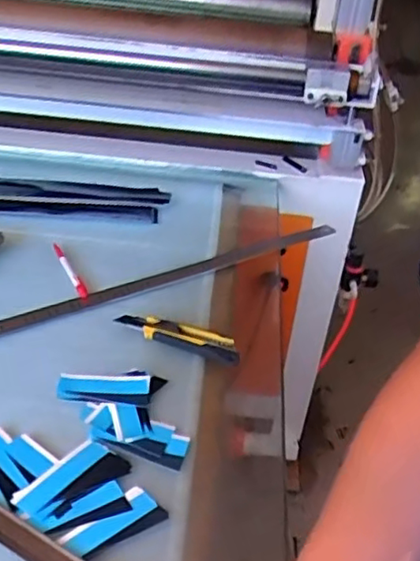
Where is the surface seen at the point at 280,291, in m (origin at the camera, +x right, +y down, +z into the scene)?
(0.144, 0.026, 1.259)

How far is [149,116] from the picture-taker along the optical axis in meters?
1.155

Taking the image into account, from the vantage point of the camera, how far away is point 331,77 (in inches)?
43.46

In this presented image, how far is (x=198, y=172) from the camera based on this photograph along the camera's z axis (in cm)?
117.3

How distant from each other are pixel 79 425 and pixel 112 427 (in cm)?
3.7

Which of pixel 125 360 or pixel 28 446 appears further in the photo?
pixel 125 360

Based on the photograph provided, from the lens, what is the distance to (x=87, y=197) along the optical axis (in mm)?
1048

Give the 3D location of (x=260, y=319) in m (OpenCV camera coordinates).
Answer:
(0.104, 0.083, 1.276)

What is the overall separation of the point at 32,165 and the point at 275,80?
45.8cm

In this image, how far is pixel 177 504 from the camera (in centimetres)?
55.8

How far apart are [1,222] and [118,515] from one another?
1.809 ft

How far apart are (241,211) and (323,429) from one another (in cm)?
79.1

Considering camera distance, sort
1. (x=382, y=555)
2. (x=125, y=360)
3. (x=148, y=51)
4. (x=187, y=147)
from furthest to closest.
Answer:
(x=187, y=147) > (x=148, y=51) > (x=125, y=360) > (x=382, y=555)

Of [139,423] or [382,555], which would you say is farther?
[139,423]

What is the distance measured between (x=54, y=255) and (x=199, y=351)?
0.305 m

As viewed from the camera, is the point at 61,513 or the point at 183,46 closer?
the point at 61,513

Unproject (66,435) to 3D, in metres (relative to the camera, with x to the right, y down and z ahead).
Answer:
(-0.147, 0.160, 0.627)

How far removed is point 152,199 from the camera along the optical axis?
41.35 inches

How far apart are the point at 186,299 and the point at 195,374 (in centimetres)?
18.3

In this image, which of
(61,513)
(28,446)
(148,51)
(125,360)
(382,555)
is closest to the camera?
(382,555)

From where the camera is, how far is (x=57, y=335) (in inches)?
30.05

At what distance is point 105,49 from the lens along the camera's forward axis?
1099mm

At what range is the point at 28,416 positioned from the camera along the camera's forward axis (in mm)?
646
